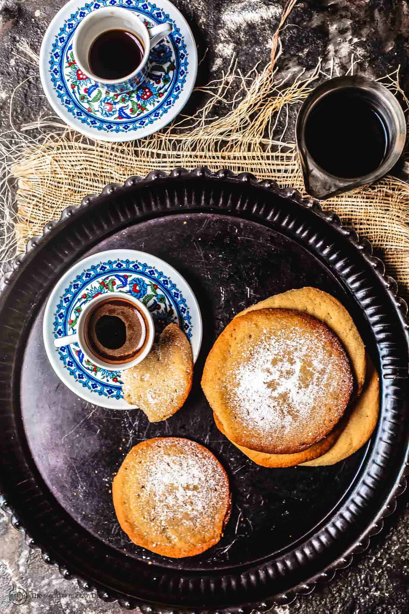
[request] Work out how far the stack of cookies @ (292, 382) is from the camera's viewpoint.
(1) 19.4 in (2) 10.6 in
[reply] (1) 19.4 in
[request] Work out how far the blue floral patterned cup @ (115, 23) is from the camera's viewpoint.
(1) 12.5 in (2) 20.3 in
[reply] (2) 20.3 in
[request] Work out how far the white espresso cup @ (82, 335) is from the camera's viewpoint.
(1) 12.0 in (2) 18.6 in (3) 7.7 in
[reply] (2) 18.6 in
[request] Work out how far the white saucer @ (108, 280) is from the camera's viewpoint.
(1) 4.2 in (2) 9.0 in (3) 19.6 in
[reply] (3) 19.6 in
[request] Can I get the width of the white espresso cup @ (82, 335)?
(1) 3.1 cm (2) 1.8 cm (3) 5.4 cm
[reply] (3) 5.4 cm
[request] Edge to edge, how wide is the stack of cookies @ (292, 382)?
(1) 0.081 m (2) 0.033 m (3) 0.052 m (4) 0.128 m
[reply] (4) 0.128 m
